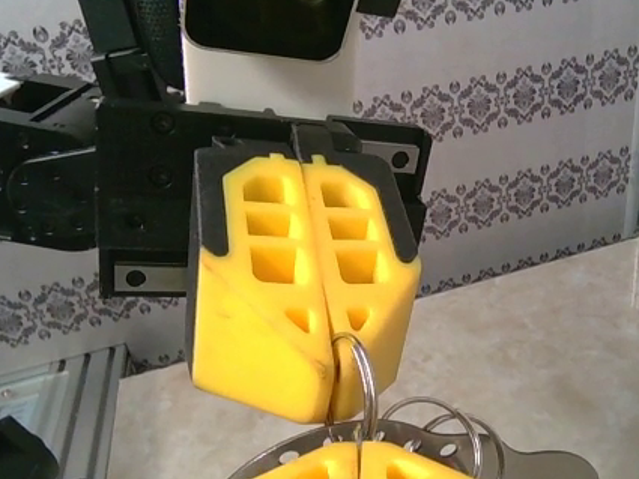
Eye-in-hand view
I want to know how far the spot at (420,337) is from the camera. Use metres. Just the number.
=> 0.66
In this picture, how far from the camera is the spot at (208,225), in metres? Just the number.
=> 0.13
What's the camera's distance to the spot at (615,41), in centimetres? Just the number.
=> 71
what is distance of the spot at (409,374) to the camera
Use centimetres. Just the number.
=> 61
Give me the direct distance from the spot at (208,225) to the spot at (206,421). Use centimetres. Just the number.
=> 51
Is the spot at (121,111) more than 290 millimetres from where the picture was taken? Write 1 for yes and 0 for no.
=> 0
